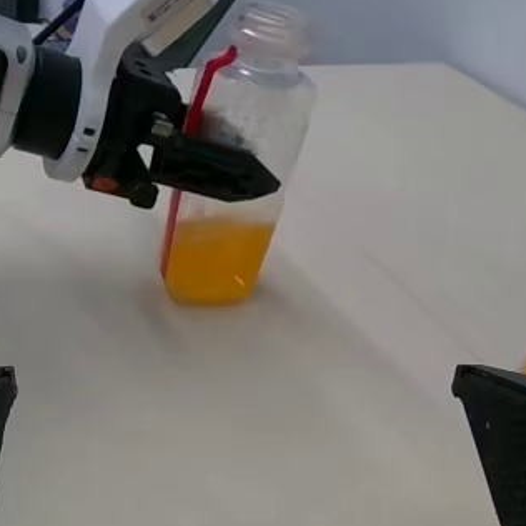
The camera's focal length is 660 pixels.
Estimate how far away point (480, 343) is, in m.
0.41
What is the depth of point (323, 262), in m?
0.46
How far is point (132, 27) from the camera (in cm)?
29.0
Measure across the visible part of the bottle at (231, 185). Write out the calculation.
Physical size: about 16.6 cm
Opposite edges: (199, 304), (282, 6)
Apparent size = sqrt((282 - 199)^2 + (304 - 6)^2) = 309 px
